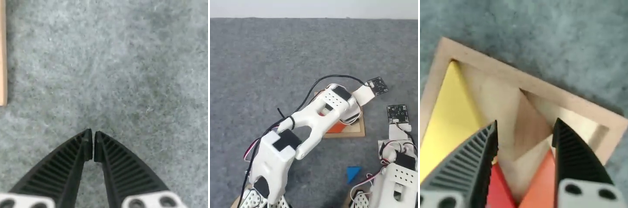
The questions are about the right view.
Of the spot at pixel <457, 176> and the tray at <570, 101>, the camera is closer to the spot at pixel <457, 176>.
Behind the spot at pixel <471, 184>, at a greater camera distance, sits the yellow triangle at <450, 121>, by 39 mm.
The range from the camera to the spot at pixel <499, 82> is 110 mm.
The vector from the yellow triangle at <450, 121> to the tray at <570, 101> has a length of 72 mm.
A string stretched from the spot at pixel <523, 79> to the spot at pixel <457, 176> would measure 58 mm.
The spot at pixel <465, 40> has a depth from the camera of 104 mm.
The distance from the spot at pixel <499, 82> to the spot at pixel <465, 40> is 28 mm.
